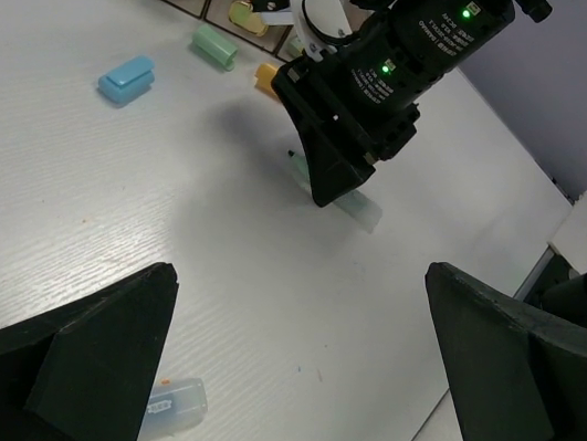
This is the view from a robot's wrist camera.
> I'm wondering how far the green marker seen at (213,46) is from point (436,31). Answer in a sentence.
That's roughly 22.5 cm.
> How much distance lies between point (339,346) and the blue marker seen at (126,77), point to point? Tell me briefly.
Looks like 25.8 cm.
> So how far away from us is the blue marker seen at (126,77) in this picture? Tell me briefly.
Around 33.3 cm.
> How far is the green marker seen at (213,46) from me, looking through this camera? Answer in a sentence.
It's 39.6 cm away.
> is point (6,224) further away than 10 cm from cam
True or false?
true
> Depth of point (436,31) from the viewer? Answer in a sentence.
Its depth is about 23.9 cm.
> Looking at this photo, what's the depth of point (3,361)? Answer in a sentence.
It's about 7.1 cm away.
